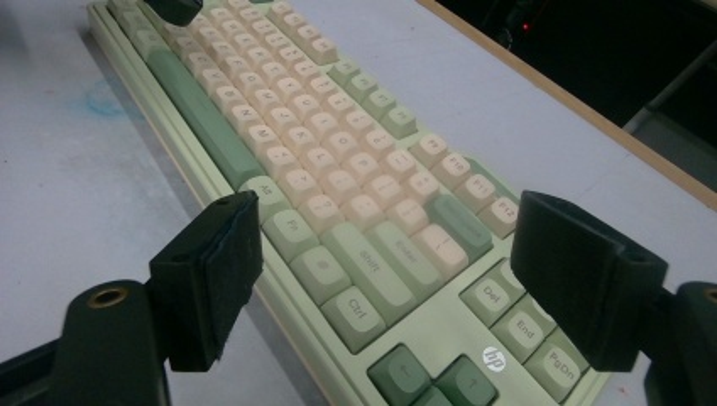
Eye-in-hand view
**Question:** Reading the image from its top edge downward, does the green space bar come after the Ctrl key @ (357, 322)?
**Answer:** no

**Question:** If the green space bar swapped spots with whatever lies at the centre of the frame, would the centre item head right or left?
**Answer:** left

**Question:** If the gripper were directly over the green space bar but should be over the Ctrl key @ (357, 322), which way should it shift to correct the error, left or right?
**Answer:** right

